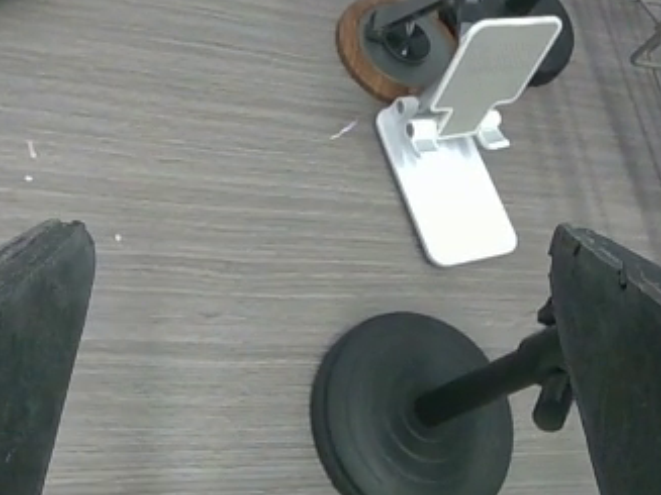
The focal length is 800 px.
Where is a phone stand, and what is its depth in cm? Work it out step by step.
Pixel: (431, 134)
Edge pixels: (379, 116), (507, 143)
Size in pixels = sqrt((507 - 379)^2 + (143 - 116)^2) = 131 px
Actual size ≈ 8.2 cm
Depth = focal length * actual size / size in pixels = 800 * 8.2 / 131 = 50.1 cm
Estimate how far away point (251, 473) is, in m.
0.38
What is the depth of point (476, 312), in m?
0.47
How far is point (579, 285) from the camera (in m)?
0.13
